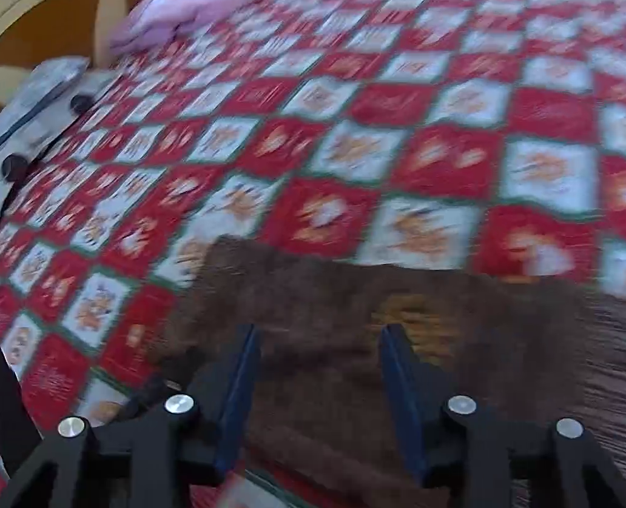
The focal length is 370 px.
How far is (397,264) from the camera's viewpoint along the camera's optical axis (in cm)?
26.9

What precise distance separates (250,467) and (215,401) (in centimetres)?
16.2

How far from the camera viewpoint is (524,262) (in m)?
0.231

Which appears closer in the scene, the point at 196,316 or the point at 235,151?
the point at 196,316

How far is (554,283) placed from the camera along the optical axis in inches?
8.03

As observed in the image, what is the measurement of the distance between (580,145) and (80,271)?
1.772 ft

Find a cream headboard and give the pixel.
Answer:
[9,20]

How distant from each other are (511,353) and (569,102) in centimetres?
29.2

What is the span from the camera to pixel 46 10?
30.66 inches

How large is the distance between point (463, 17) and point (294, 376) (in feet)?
1.990

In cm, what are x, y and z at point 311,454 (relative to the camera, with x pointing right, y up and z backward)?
(-0.1, -11.6, -19.4)

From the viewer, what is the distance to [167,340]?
283 mm

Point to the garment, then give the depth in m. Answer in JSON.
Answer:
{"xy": [465, 335], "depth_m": 0.211}

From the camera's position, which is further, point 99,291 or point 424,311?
point 99,291

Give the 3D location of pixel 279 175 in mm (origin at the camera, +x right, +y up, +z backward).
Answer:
(-35, 80, -375)

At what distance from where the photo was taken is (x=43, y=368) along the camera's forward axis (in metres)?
0.298

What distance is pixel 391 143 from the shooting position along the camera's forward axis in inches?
13.98

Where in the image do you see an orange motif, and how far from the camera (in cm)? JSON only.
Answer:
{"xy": [404, 311], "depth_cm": 23.6}

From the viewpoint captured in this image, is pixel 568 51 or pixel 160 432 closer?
pixel 160 432

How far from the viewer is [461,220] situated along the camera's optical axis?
0.272 m
